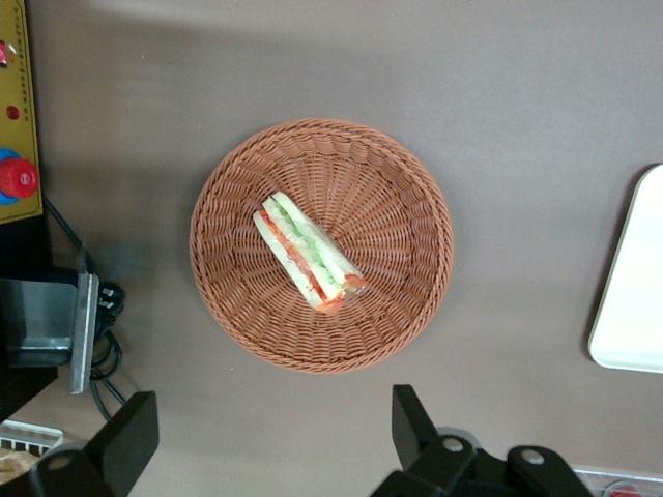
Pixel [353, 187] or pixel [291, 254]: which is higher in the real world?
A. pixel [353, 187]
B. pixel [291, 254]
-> B
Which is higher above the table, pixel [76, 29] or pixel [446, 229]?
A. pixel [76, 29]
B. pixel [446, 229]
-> B
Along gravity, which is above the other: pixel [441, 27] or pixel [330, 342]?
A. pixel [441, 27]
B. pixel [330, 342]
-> B
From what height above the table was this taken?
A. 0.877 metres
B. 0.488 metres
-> B
